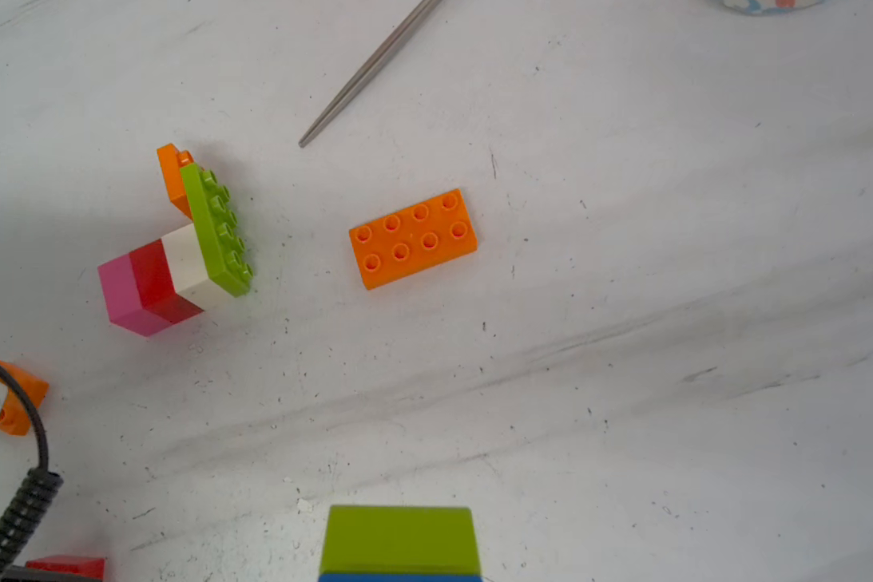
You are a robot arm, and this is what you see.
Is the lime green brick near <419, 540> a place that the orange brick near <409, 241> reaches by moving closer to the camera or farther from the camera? closer
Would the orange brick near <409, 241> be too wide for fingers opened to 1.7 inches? no
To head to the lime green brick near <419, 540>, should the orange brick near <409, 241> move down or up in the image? down
